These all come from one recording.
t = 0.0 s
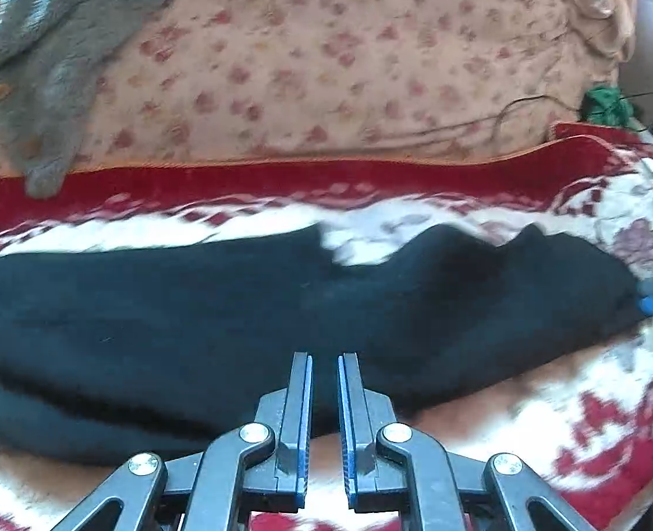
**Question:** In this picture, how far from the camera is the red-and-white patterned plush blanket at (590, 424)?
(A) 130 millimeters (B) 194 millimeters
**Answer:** (B) 194 millimeters

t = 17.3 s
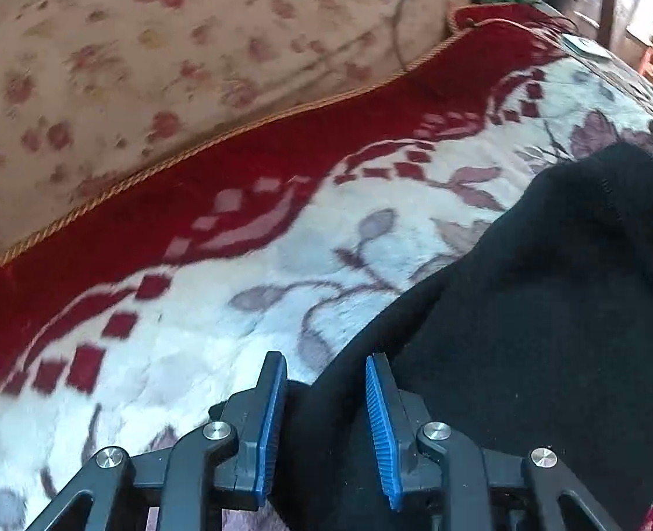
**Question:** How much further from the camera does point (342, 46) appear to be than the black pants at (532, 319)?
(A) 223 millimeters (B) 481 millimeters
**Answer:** (A) 223 millimeters

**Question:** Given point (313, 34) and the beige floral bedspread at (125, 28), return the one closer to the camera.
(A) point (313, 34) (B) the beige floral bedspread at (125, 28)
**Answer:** (B) the beige floral bedspread at (125, 28)

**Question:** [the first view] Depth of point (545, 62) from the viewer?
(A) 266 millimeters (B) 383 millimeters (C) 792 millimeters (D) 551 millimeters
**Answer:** (D) 551 millimeters

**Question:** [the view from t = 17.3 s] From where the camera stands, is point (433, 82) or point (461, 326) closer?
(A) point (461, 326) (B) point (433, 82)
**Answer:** (A) point (461, 326)

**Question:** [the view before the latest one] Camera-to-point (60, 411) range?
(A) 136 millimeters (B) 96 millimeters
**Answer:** (A) 136 millimeters

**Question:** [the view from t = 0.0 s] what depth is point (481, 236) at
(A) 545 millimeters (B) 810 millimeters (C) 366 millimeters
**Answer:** (C) 366 millimeters

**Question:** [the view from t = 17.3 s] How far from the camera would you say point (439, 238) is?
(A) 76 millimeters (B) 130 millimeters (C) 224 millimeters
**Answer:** (C) 224 millimeters

